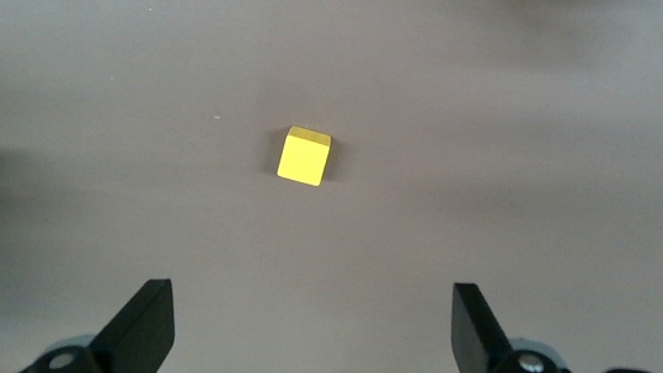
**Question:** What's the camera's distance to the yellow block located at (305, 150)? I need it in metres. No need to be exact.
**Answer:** Its depth is about 0.53 m.

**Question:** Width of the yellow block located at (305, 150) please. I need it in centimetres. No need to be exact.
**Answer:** Probably around 5 cm.

